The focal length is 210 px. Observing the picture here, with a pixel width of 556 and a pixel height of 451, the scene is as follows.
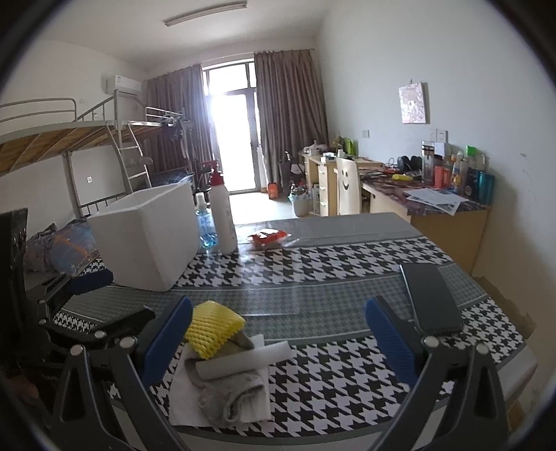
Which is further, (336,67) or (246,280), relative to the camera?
(336,67)

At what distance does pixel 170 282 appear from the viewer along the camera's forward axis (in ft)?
1.125

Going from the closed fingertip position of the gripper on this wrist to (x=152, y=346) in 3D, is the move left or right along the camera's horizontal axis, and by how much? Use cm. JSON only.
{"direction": "left", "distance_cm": 5.0}

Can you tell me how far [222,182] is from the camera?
405 millimetres

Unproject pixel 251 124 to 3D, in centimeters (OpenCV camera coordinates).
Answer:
(-49.6, -204.6, 345.1)

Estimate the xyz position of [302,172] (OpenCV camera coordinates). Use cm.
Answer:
(35.7, -96.7, 306.5)

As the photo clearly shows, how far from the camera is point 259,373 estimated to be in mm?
192

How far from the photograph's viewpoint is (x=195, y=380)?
17.9 centimetres

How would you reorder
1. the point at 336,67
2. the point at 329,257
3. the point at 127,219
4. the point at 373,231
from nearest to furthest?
1. the point at 127,219
2. the point at 329,257
3. the point at 373,231
4. the point at 336,67

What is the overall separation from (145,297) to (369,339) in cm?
36.6

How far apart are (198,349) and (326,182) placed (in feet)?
5.994

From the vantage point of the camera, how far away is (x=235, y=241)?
0.454 metres

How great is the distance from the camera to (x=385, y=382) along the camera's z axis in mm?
163

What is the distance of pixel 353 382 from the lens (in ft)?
0.571

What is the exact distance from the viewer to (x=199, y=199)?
44.6 centimetres

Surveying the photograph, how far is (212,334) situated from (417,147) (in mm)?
1573

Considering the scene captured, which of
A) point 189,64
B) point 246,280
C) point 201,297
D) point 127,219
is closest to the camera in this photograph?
point 127,219

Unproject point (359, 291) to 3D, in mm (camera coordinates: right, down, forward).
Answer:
(124, 84, 303)

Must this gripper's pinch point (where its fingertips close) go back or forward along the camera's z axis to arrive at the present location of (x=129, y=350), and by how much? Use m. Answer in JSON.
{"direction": "back", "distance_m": 0.072}

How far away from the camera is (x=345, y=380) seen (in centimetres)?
17.8

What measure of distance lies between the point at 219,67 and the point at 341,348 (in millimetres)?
4417

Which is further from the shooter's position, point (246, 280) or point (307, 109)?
point (307, 109)

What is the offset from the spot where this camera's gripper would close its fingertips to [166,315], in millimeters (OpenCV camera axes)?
(-53, 0, -44)

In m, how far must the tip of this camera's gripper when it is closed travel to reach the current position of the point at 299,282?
0.218

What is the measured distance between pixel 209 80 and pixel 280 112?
1.556 m

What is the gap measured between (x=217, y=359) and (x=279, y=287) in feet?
0.538

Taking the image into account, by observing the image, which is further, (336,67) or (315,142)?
(315,142)
